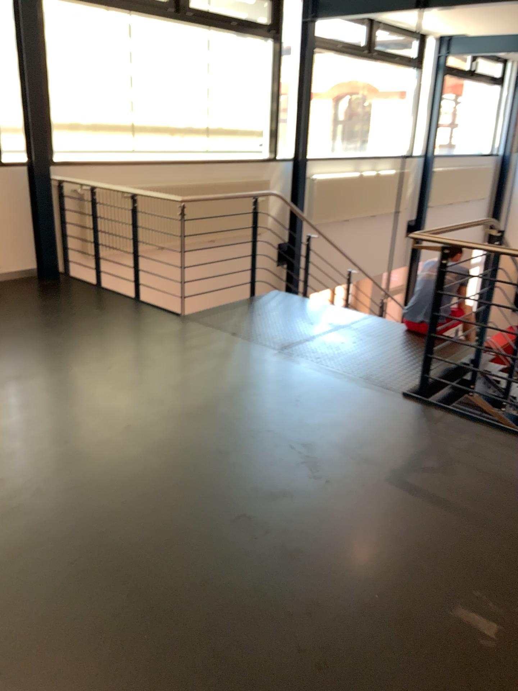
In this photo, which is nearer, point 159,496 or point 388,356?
point 159,496

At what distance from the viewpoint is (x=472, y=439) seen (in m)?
3.11

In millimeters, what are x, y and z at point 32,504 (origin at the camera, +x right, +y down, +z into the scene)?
(-948, 701, 2436)

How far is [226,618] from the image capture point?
1918mm

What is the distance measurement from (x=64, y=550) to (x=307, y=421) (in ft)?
4.94

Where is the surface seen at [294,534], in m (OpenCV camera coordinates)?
(0.14, 0.79, 2.32)

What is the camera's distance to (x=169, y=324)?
15.5 feet

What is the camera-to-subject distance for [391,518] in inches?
96.3

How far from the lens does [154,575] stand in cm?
208

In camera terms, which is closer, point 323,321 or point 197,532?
point 197,532

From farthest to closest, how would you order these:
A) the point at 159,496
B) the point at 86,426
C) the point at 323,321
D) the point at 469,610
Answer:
the point at 323,321 > the point at 86,426 > the point at 159,496 > the point at 469,610

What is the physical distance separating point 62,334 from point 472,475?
3.04 m

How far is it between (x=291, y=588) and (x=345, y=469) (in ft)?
2.75

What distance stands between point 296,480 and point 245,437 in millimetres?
460

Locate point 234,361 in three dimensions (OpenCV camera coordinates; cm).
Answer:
(-16, 16, 402)

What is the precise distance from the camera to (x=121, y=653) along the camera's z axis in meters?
1.78

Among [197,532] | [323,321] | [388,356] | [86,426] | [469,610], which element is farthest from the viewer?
[323,321]

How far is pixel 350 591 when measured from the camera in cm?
205

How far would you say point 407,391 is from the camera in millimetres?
3672

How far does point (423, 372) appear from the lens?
3.68 meters

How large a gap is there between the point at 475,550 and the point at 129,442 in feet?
5.50

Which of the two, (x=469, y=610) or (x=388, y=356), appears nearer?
(x=469, y=610)

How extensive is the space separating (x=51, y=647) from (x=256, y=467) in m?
1.23
